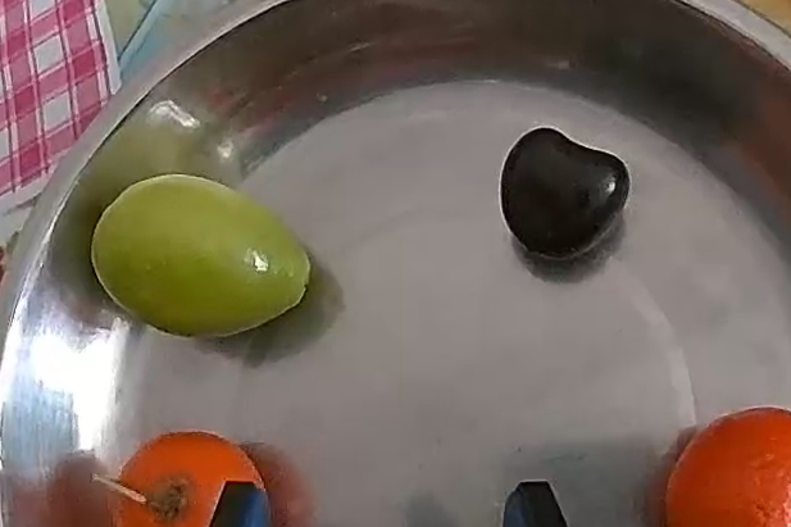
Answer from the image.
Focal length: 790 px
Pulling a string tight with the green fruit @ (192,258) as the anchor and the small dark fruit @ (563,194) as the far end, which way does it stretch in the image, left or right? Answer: right
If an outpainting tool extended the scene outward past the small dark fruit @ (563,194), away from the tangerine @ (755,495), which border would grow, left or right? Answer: left
